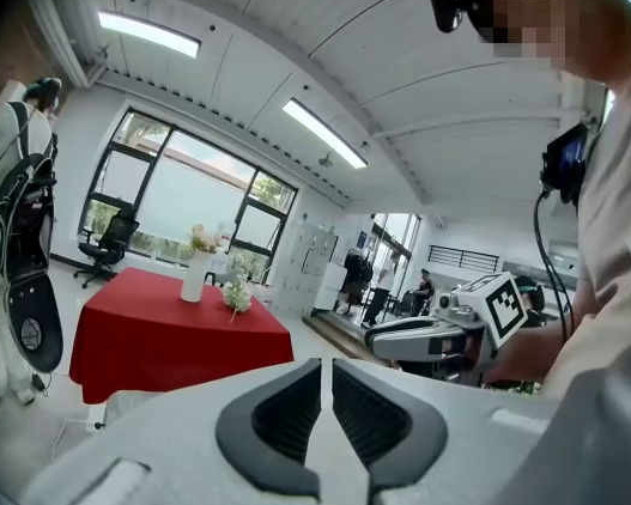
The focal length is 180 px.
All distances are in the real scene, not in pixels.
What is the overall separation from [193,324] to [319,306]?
3.304 metres

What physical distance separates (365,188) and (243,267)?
2901mm

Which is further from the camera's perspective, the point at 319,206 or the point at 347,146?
the point at 319,206

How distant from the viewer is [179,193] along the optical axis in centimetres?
267.3

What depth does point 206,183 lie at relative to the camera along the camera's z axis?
2.916 metres

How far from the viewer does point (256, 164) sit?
10.780 ft

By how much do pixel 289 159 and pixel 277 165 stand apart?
252 mm

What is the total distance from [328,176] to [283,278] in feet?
7.195

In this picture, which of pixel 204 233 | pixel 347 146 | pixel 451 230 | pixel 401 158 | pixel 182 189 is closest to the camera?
pixel 204 233

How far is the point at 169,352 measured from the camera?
0.485 m

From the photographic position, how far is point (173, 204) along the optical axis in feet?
8.658

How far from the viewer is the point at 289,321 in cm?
313.7

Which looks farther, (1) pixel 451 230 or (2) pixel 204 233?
(1) pixel 451 230

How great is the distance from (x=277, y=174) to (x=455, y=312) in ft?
12.457

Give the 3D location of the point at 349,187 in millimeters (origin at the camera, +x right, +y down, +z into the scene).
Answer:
(688, -1382, 3690)

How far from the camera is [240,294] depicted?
34.29 inches

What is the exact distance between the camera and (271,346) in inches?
28.52

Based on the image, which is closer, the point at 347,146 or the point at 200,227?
the point at 200,227

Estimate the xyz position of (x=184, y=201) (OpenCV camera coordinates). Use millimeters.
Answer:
(-2231, -902, 2751)

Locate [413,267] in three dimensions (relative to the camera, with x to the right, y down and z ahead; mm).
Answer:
(3156, 444, 5333)

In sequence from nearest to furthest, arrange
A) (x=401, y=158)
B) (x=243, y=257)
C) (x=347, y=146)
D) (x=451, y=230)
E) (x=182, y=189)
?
(x=347, y=146) < (x=401, y=158) < (x=182, y=189) < (x=243, y=257) < (x=451, y=230)

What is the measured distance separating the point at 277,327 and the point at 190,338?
380mm

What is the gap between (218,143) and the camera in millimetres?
2752
